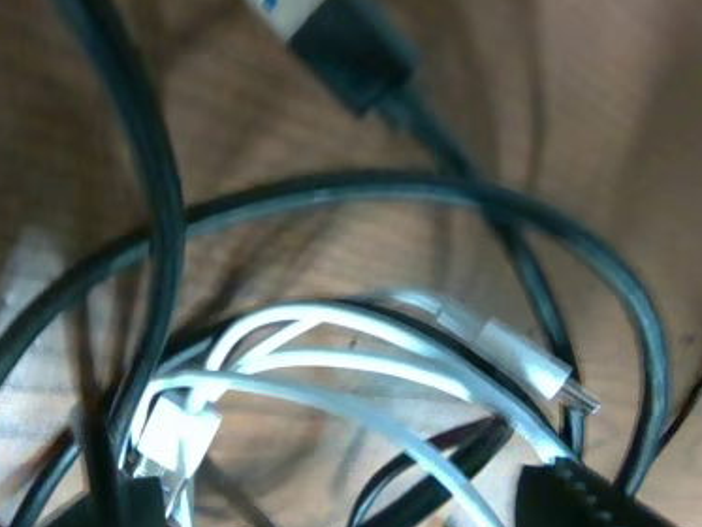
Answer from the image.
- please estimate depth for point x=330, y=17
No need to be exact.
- 107 mm
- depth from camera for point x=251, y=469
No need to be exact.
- 168 mm
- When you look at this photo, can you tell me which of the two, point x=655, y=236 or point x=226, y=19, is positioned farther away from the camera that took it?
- point x=655, y=236
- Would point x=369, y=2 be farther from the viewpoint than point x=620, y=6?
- no
